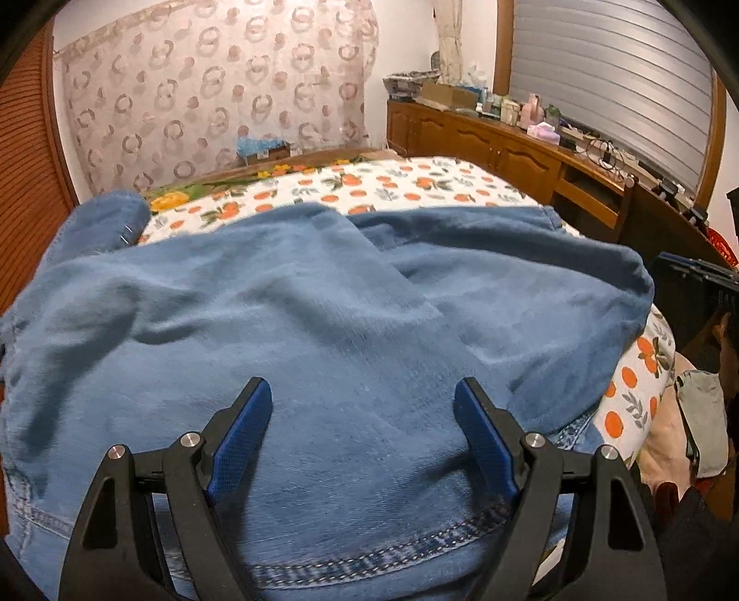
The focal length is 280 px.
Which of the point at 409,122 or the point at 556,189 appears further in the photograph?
the point at 409,122

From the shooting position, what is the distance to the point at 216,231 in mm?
178

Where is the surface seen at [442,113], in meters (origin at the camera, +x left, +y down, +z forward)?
(-0.485, -1.189, 1.384)

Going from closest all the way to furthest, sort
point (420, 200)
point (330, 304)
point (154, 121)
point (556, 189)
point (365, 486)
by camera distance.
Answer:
point (365, 486), point (330, 304), point (420, 200), point (556, 189), point (154, 121)

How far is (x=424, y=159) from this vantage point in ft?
1.39

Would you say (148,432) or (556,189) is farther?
(556,189)

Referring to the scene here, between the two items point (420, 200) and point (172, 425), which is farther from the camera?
point (420, 200)

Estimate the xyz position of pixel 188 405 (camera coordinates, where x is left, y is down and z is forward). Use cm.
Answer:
(7.7, 4.2, 10.5)

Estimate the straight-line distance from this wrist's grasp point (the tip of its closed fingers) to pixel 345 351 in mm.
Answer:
18

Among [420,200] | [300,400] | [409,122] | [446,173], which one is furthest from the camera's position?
[409,122]

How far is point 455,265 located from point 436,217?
6.1cm

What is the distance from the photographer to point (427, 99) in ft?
4.79

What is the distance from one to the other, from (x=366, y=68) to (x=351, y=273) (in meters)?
2.16

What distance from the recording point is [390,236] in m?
0.23

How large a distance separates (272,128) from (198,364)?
2.01 m

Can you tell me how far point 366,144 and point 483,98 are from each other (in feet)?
3.11

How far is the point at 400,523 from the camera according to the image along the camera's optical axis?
0.08 metres

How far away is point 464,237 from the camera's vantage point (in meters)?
0.23

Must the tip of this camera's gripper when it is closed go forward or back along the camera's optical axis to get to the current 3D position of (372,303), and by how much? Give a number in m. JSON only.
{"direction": "forward", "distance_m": 0.022}

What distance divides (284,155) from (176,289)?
1788mm

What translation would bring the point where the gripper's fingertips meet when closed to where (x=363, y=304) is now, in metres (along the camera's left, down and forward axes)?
(-0.001, -0.038, 0.020)

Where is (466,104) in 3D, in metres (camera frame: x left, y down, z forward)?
(-0.635, -1.262, 1.334)

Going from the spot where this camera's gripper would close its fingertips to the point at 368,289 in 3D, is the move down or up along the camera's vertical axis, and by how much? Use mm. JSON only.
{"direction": "up", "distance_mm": 46}

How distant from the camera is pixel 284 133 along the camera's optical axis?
1650mm

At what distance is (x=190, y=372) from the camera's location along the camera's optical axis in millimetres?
117

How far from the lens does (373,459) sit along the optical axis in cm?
9.5

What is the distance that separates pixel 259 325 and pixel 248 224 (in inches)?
3.61
